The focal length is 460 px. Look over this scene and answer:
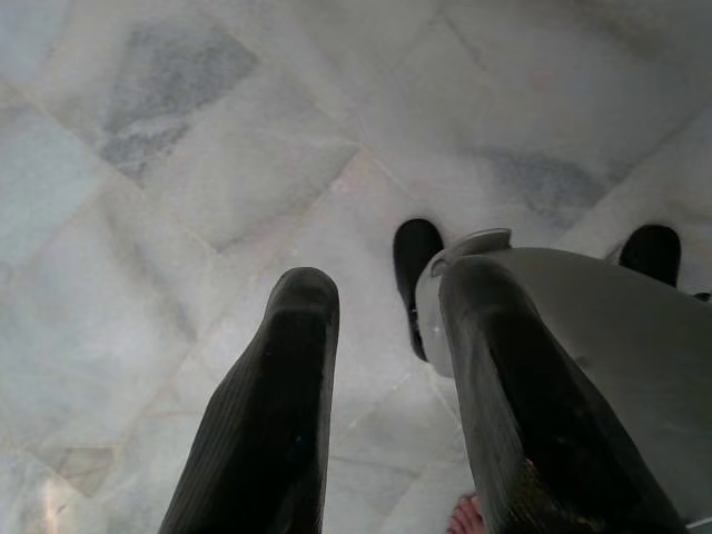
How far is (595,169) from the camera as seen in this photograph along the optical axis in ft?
1.98

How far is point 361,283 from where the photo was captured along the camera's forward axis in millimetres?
642

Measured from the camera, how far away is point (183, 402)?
689mm

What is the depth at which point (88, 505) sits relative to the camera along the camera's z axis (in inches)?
28.67

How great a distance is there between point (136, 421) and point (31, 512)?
9.96 inches

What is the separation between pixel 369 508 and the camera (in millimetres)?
685

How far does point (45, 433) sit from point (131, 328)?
0.780ft

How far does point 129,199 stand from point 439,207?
44.7cm

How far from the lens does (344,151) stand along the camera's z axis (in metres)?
0.62

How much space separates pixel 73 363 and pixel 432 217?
59.1cm

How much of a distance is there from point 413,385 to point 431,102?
396 millimetres

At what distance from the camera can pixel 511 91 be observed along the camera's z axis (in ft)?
1.96

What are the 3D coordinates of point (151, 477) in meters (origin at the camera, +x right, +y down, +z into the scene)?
(-0.329, 0.339, 0.711)

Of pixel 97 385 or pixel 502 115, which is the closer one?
pixel 502 115

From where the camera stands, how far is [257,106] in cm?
62.3

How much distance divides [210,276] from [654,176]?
24.74 inches

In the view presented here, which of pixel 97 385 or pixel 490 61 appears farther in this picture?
pixel 97 385

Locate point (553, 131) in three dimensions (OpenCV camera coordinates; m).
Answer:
(0.259, -0.177, 0.601)

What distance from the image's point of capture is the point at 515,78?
59.6 cm

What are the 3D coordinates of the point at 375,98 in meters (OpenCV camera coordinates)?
(0.022, -0.225, 0.610)
